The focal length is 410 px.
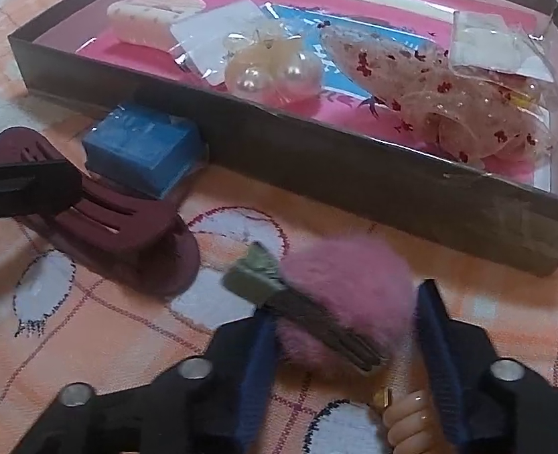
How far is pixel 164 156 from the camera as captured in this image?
13.7 cm

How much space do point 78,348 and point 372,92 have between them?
138mm

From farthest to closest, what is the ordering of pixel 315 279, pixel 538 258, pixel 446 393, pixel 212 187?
pixel 212 187 > pixel 538 258 > pixel 315 279 > pixel 446 393

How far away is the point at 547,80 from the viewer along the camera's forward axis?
0.360 ft

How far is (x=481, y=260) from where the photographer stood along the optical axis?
0.132 meters

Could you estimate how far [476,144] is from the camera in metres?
0.122

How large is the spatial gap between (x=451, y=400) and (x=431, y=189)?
0.069 m

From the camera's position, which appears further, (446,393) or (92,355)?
(92,355)

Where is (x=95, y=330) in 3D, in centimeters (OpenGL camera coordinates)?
(-5.9, -3.4, -12.0)

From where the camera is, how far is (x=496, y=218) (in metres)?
0.117

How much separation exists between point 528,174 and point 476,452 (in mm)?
132

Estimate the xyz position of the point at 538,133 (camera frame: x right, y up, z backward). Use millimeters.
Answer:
(111, 39, -149)

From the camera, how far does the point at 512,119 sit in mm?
114

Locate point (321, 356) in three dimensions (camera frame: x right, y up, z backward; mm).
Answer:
(10, -32, -99)

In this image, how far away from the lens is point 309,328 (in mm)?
98

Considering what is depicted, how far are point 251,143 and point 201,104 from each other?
0.076 feet

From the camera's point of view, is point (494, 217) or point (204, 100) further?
point (204, 100)

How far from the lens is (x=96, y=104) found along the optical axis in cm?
17.8

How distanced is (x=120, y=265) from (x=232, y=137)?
6.0 cm

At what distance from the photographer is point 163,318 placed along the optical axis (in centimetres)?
12.3

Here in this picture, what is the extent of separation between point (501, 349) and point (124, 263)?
0.407ft

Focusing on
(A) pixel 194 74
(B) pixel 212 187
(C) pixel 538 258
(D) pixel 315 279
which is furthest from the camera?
(A) pixel 194 74

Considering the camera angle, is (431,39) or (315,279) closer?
(315,279)
